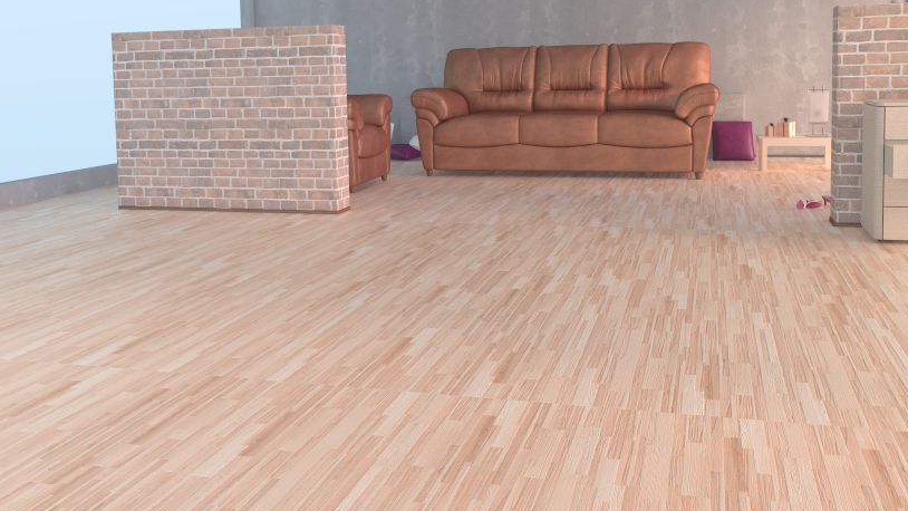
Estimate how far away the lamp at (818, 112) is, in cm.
729.6
